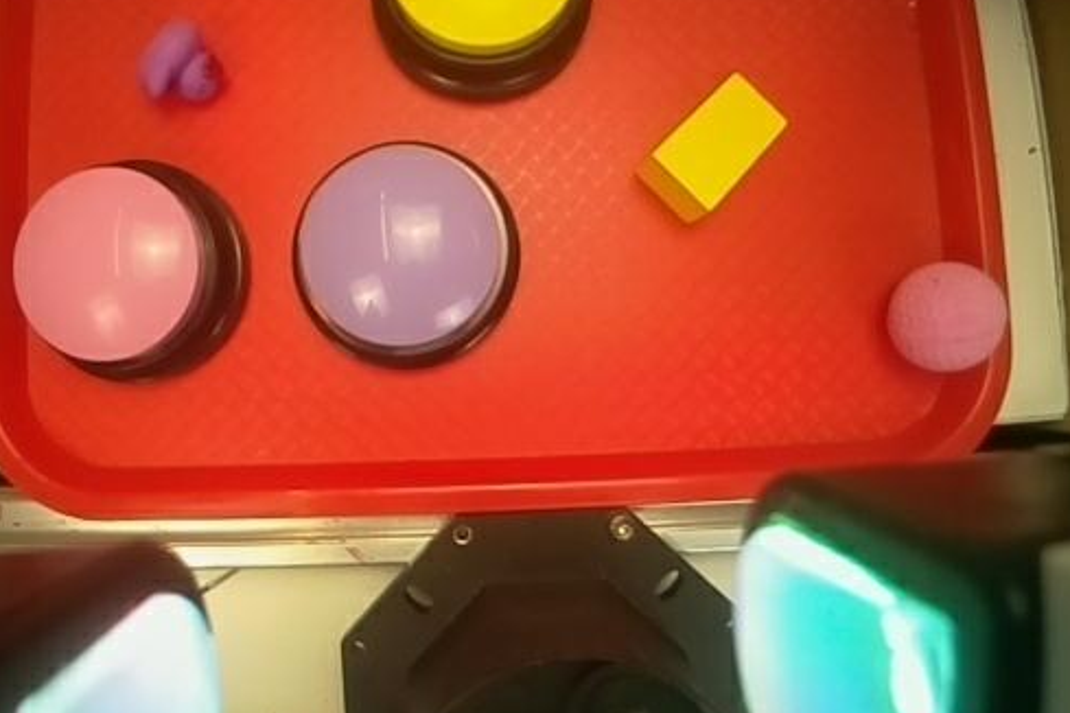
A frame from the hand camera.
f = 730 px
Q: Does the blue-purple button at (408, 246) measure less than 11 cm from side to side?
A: yes
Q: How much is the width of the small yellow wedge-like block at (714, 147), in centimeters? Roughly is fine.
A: about 3 cm
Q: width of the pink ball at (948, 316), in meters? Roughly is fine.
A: about 0.04 m
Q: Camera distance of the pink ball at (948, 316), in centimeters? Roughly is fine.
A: about 25 cm
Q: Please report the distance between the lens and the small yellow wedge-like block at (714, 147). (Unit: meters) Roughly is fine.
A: about 0.26 m
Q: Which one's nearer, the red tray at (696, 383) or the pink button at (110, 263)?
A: the pink button
